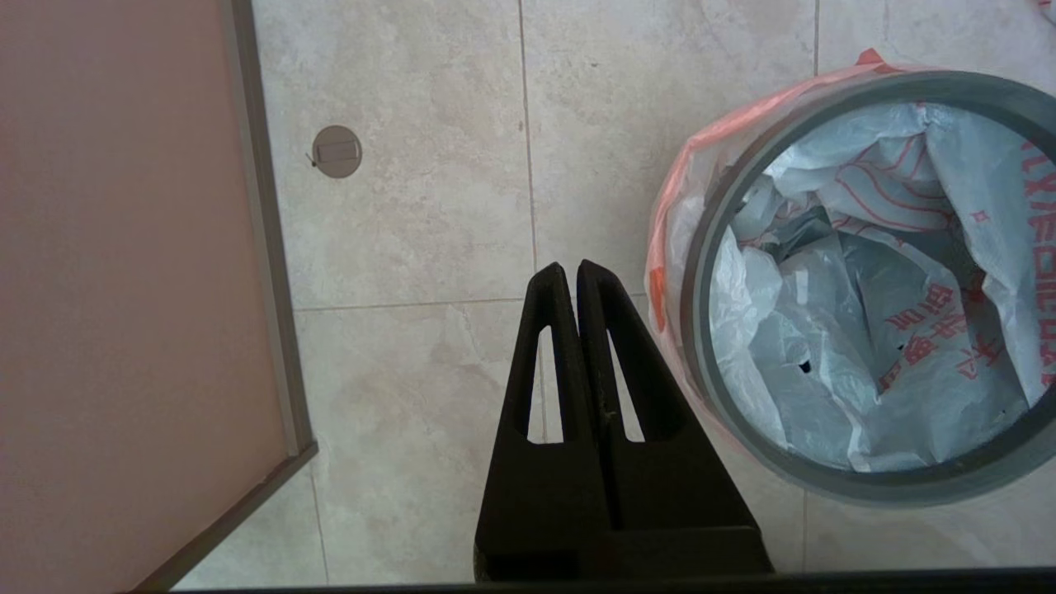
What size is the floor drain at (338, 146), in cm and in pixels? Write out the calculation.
Actual size ≈ 6.0 cm
Edges: (325, 174), (348, 128)
Size in the image = sqrt((348 - 325)^2 + (174 - 128)^2) = 51 px
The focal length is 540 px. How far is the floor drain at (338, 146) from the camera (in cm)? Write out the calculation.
Distance from the camera = focal length * actual size / size in the image = 540 * 6.0 / 51 = 63.5 cm
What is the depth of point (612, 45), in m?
0.580
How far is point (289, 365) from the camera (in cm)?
65.4
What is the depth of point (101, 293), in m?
0.415
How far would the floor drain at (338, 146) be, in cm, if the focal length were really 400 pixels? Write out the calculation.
Distance from the camera = focal length * actual size / size in the image = 400 * 6.0 / 51 = 47.1 cm
